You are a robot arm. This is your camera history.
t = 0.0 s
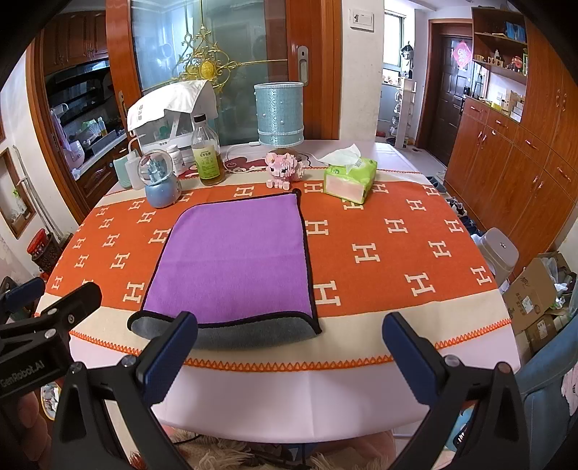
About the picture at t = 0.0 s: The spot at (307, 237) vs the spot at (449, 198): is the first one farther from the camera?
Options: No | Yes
No
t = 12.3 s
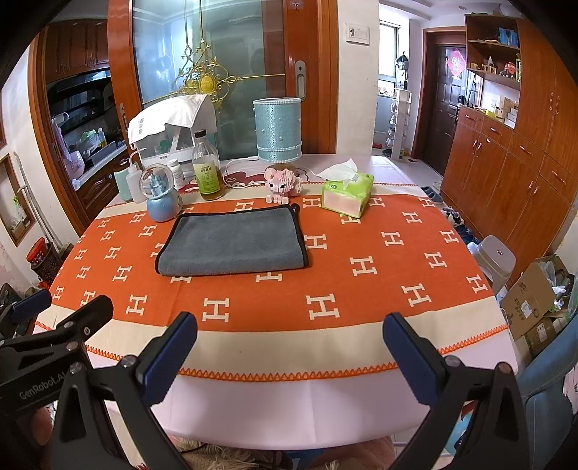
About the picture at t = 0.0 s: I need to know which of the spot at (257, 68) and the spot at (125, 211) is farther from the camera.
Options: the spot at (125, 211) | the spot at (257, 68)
the spot at (257, 68)
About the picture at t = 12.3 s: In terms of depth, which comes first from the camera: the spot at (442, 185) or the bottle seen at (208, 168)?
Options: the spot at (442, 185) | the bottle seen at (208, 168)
the bottle seen at (208, 168)
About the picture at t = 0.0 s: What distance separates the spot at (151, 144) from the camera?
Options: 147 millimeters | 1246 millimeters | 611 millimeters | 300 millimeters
611 millimeters
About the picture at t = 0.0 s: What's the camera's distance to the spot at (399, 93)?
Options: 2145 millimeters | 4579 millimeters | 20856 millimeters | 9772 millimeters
2145 millimeters
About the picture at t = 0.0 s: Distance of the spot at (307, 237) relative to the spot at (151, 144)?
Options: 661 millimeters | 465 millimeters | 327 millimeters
661 millimeters
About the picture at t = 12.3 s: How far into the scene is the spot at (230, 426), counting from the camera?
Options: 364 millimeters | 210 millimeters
210 millimeters
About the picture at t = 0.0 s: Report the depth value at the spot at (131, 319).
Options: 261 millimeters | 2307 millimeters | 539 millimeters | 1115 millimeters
261 millimeters
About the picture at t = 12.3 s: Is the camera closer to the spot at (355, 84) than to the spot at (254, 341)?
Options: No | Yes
No
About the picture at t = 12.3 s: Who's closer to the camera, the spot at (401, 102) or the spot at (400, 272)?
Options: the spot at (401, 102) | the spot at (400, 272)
the spot at (400, 272)
